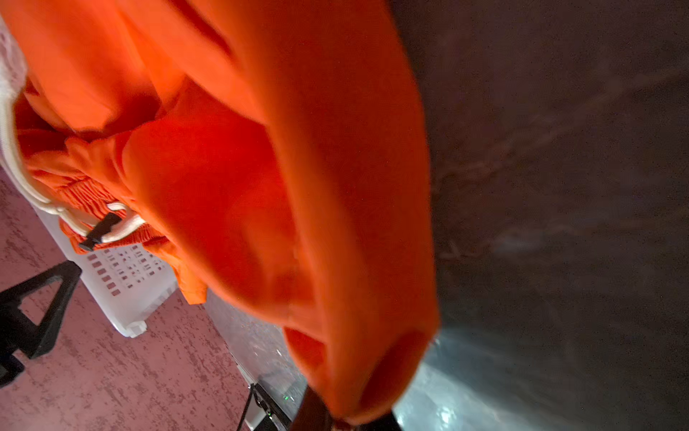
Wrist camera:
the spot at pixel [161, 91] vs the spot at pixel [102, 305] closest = the spot at pixel [161, 91]
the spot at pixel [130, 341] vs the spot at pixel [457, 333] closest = the spot at pixel [457, 333]
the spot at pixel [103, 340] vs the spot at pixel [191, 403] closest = the spot at pixel [103, 340]
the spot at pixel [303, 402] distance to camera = 6.9 centimetres
